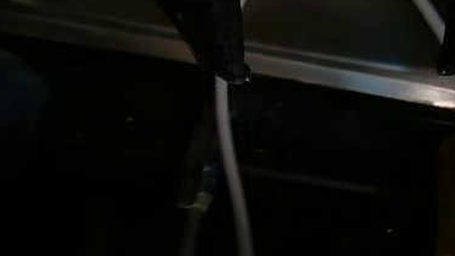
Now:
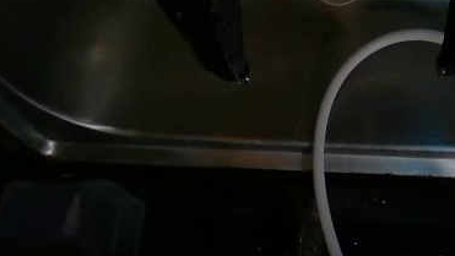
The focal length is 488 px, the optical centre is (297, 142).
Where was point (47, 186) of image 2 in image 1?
out of view
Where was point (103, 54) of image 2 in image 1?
out of view
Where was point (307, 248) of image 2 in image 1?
[200, 139]
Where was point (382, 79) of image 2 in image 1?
out of view
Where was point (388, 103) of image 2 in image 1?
[304, 9]
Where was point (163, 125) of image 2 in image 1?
out of view
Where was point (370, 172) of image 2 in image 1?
[276, 74]
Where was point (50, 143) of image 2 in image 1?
out of view
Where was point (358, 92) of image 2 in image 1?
out of view
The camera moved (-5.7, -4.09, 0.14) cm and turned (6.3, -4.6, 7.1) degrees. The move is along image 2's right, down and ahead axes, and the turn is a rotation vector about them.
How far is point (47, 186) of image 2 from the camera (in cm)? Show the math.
Same point in image 1: out of view, so can't triangulate
Depth ≈ 48.6 cm
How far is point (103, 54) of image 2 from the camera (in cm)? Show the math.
Same point in image 1: out of view, so can't triangulate
Depth ≈ 46.2 cm
